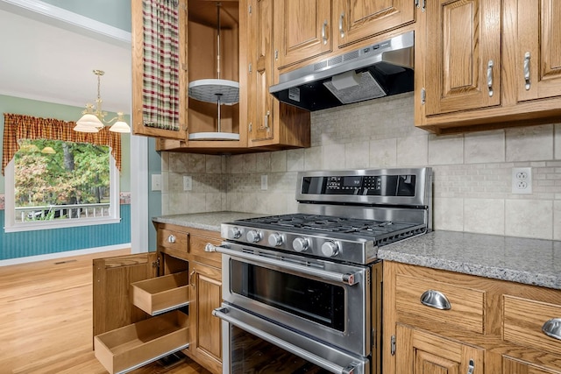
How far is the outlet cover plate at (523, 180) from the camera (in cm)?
132.8
